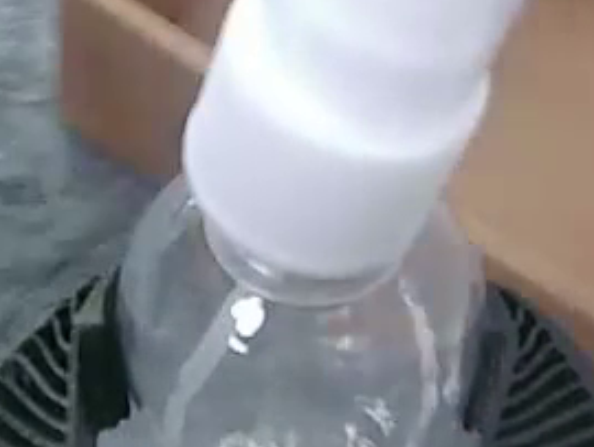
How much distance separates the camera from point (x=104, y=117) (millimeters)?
Approx. 236 mm
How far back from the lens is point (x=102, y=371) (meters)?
Approx. 0.116 m
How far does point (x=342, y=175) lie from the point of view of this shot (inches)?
Approx. 3.1 in
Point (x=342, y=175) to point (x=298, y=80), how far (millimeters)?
Approx. 9 mm
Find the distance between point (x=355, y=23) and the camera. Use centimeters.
Approx. 6.8 cm
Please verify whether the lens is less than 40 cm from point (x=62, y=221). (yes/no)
Yes
